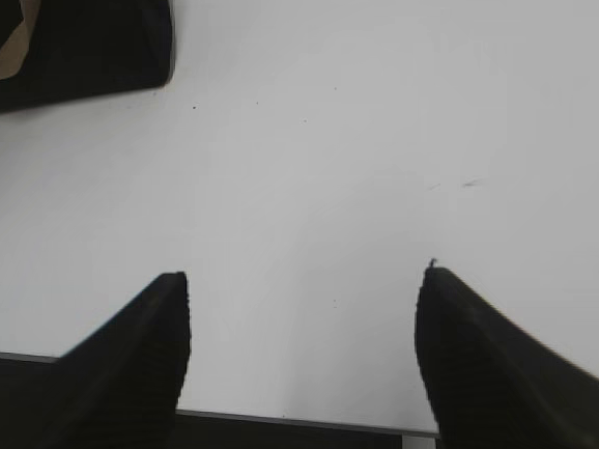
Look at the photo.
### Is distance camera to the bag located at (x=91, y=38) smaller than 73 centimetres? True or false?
true

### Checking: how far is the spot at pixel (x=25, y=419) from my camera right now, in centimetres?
Estimated at 6.7 centimetres.

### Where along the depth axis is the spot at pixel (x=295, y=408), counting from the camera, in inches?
Looks like 11.8 inches.

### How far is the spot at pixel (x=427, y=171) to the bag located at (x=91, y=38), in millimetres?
278 millimetres

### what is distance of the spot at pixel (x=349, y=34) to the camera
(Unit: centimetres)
About 44.9 centimetres from the camera.

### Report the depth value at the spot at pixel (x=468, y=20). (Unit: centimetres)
It's roughly 45.1 centimetres from the lens.

